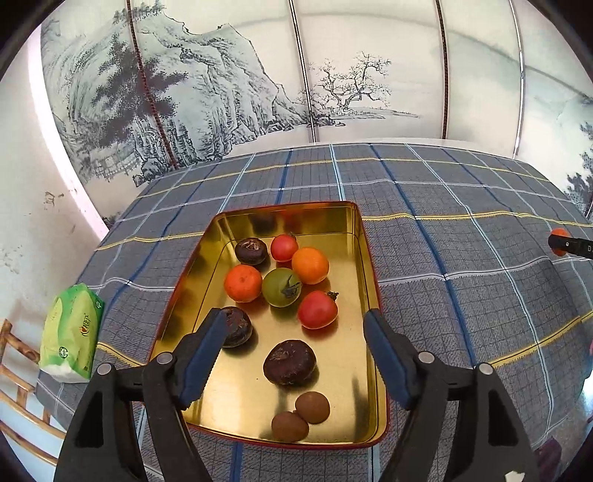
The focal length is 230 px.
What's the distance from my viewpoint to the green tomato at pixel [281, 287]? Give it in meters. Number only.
0.202
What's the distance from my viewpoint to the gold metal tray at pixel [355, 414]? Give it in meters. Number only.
0.138
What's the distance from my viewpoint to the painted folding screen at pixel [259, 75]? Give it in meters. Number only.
0.531
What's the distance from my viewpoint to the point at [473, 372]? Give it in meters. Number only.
0.059
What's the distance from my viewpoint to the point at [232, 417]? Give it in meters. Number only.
0.146
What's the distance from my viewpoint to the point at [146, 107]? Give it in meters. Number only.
0.519
